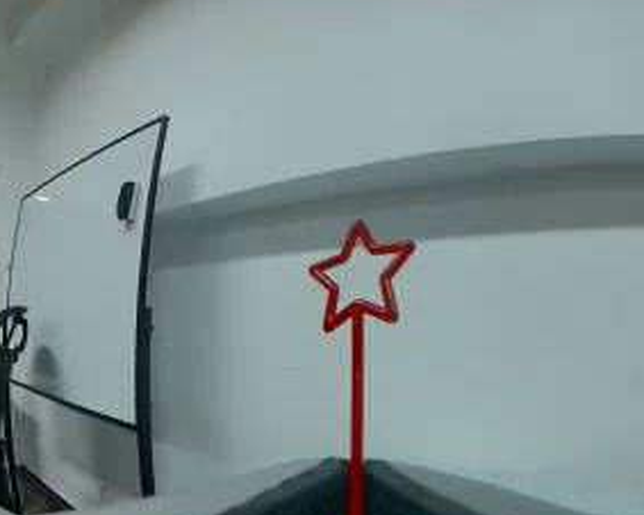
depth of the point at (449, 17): 80.2 centimetres
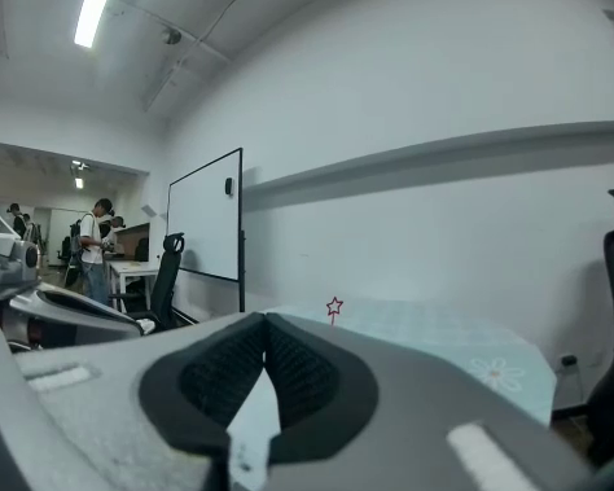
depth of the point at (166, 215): 215.3 centimetres
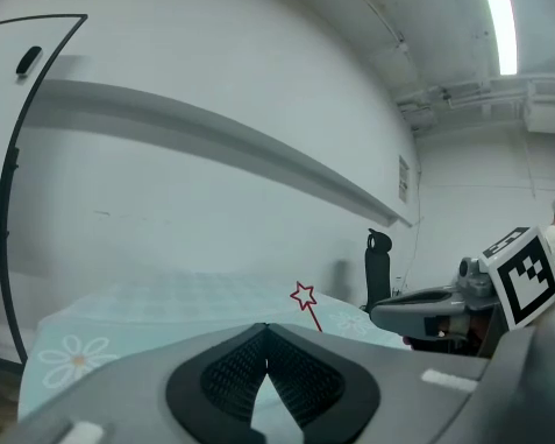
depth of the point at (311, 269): 125.6 centimetres
